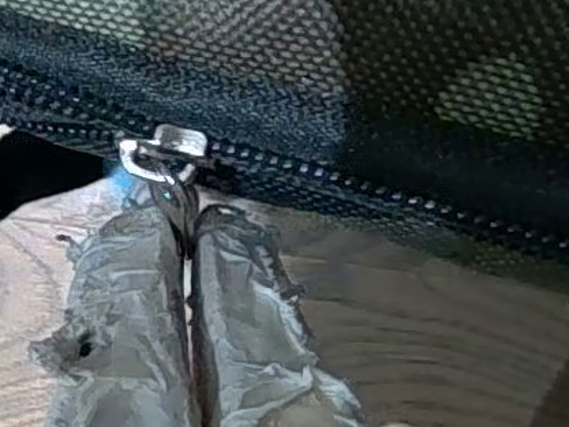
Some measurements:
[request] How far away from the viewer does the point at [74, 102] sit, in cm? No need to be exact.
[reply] 11 cm
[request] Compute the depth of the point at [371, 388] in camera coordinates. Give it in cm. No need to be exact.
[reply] 27 cm
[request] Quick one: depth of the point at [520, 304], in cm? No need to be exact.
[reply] 26 cm
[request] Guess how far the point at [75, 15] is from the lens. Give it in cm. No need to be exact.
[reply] 10 cm
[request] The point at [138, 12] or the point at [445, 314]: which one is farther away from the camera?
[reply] The point at [445, 314]
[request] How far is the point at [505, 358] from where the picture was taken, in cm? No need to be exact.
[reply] 27 cm
